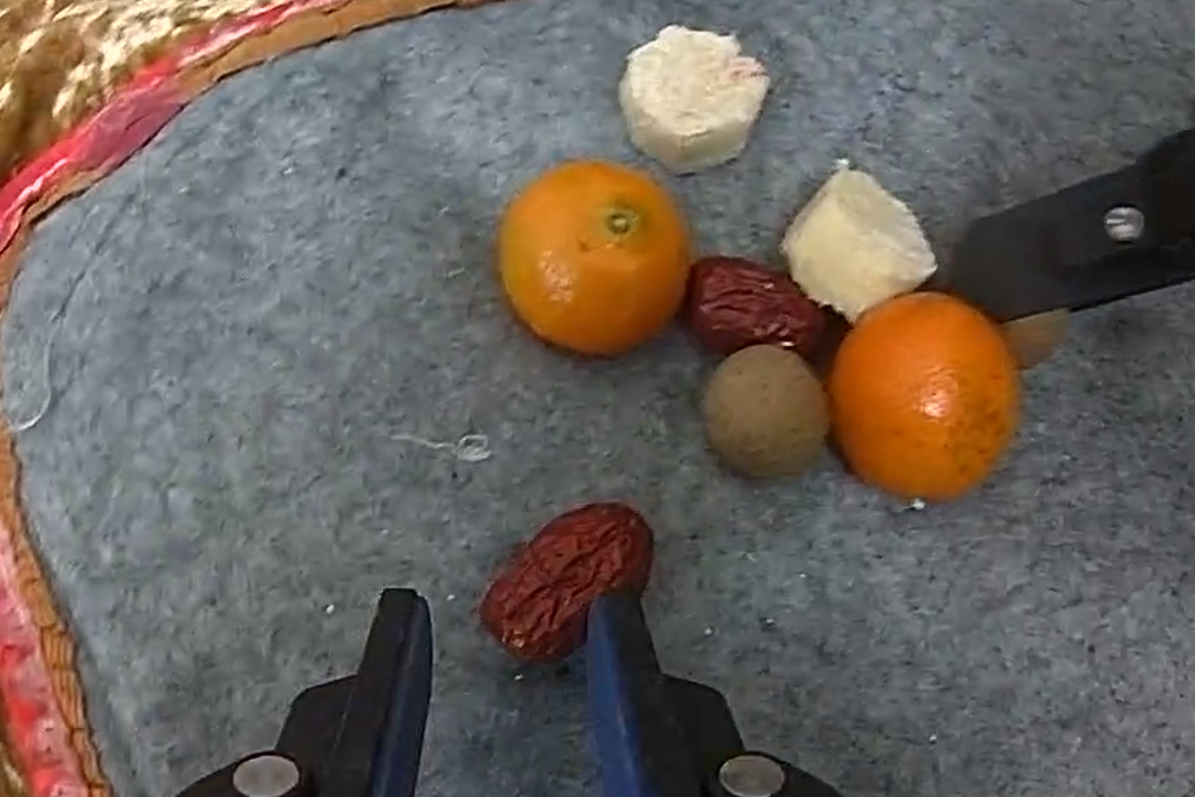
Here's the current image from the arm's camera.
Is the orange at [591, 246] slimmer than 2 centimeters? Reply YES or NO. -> NO
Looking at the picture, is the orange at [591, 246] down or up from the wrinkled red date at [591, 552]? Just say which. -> up
